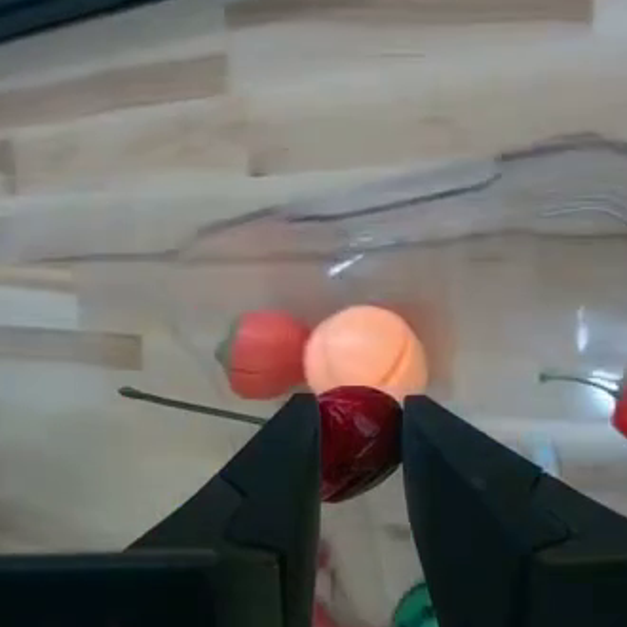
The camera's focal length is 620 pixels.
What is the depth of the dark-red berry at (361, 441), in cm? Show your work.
Real size ≈ 1.8 cm
Edges: (359, 385), (363, 490)
Size in pixels = √((363 - 359)² + (490 - 385)²) = 105 px
Depth = focal length · real size / size in pixels = 620 · 1.8 / 105 = 10.6 cm
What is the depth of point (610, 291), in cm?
24.9
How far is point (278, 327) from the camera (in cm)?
29.7
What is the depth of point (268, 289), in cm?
32.7
